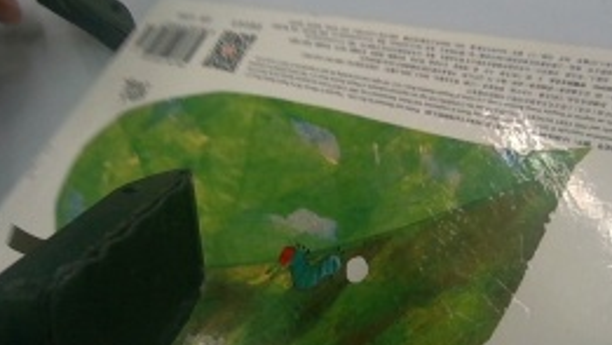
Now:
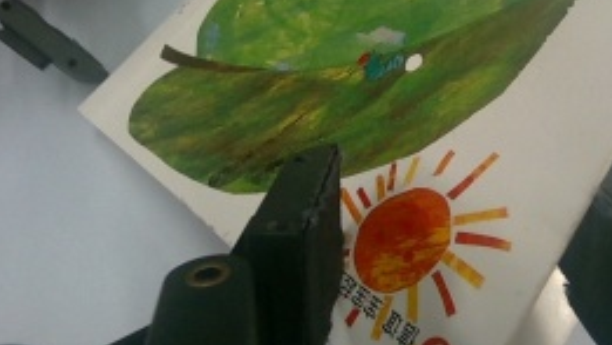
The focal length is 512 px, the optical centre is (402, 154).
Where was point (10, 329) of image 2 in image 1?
out of view
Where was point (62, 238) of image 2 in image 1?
out of view
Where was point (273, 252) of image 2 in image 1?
on the gripper
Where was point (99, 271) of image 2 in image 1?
out of view
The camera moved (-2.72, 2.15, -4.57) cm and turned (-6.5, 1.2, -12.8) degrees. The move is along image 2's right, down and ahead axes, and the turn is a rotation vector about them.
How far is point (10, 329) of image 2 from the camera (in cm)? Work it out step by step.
In image 1: out of view, so can't triangulate
Depth ~ 16.7 cm
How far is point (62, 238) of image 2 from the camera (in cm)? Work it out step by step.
In image 1: out of view, so can't triangulate
Depth ~ 17.9 cm
